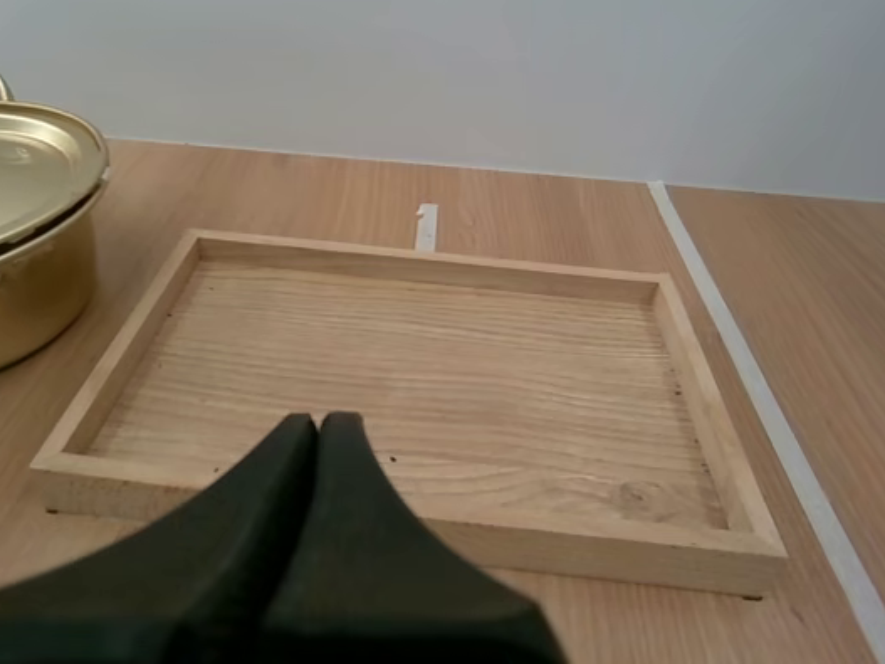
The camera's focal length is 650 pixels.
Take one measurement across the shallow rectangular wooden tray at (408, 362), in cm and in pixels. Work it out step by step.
Real size ~ 25.9 cm
Edge pixels: (96, 365), (738, 439)
Size in pixels = sqrt((738 - 96)**2 + (439 - 365)**2) = 646 px
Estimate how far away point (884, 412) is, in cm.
29.9
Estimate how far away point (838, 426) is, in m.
0.291
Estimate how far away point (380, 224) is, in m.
0.412
